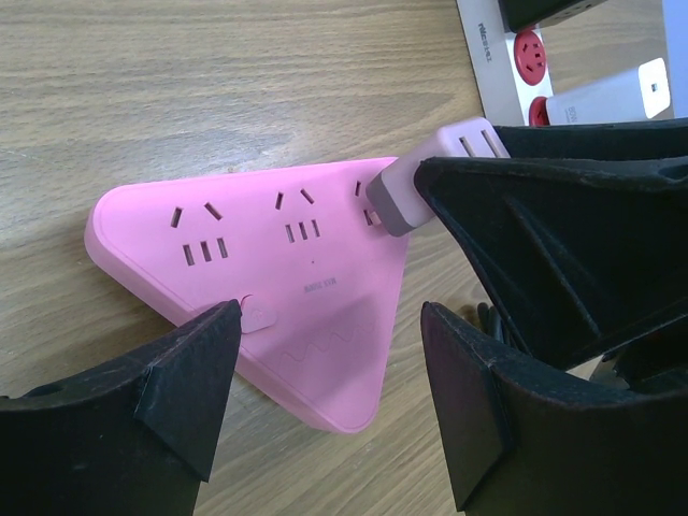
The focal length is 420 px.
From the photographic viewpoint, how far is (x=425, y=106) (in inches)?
10.50

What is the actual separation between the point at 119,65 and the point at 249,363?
0.13 m

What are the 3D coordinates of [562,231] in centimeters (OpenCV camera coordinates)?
(5.9, -0.9, 11.5)

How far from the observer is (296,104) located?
0.21 m

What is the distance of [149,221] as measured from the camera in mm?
143

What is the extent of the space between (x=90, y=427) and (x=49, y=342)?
0.11 m

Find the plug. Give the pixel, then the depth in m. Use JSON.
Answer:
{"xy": [404, 191], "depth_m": 0.157}

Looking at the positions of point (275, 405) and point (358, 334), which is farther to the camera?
point (275, 405)

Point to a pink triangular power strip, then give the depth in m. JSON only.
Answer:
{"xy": [269, 280], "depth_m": 0.164}

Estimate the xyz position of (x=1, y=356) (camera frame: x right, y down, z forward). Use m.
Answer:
(-0.120, 0.032, 0.145)

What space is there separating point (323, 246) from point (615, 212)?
0.11m

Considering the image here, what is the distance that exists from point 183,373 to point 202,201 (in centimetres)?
7.5

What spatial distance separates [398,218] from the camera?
16.5 centimetres

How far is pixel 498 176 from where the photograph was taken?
123mm

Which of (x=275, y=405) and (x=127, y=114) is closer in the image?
(x=127, y=114)

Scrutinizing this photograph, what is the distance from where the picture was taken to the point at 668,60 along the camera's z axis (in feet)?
1.70

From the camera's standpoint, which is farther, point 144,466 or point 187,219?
point 187,219

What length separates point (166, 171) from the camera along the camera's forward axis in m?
0.18

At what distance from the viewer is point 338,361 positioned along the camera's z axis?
178 millimetres
